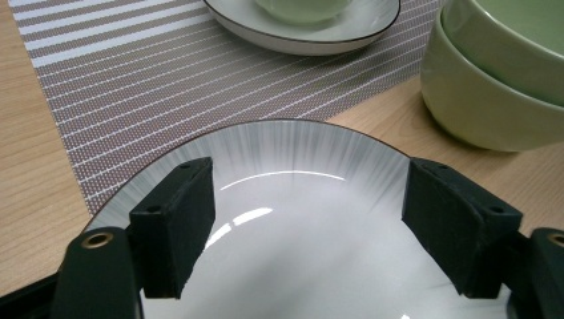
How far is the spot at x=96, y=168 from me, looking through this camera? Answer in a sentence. From the lens, the spot at x=96, y=168 is about 17.2cm away.
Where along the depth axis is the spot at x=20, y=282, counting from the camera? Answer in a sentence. Relative to the camera, the spot at x=20, y=282 sits at a depth of 13.5cm.
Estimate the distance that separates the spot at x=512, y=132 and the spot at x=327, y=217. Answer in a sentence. Taking depth into account, the spot at x=512, y=132 and the spot at x=327, y=217 are 12.1cm apart.
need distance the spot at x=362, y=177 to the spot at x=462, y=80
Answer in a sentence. The 3D distance between the spot at x=362, y=177 and the spot at x=462, y=80 comes to 8.2cm.
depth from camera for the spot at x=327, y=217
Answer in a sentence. The distance from the camera to the spot at x=327, y=217 is 16.2cm.
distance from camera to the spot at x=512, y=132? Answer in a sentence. The z-distance from the camera to the spot at x=512, y=132 is 16.9cm.
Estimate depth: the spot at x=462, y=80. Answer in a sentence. Looking through the camera, the spot at x=462, y=80 is about 16.6cm away.
